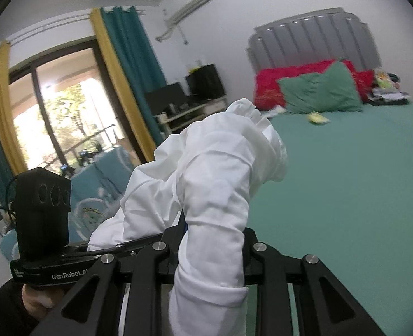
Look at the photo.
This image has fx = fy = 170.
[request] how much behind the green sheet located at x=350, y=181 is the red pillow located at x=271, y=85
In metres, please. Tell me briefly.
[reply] About 0.921 m.
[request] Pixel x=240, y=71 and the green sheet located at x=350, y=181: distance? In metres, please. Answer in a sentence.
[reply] That's roughly 1.782 m.
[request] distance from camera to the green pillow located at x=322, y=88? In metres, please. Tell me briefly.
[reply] Roughly 0.838 m from the viewpoint.
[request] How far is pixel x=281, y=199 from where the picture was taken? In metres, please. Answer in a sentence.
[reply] The depth is 0.419 m.
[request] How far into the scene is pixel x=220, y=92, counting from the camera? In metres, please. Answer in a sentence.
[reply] That's 1.827 m.
